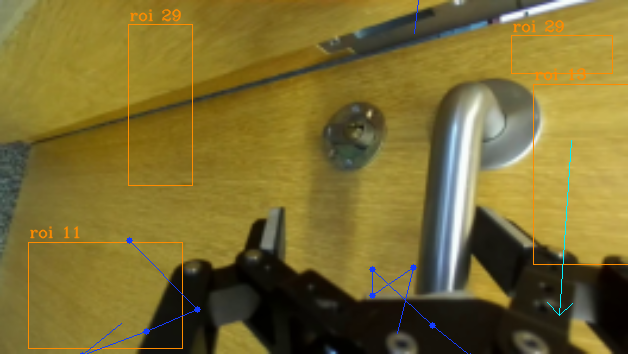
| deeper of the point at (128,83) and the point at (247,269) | The point at (128,83) |
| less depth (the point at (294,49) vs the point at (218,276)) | The point at (218,276) |
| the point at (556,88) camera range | 6 in |
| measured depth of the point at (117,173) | 16 in |
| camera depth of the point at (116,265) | 14 in |
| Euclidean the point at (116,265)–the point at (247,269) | 13 in |
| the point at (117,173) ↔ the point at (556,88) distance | 17 in |
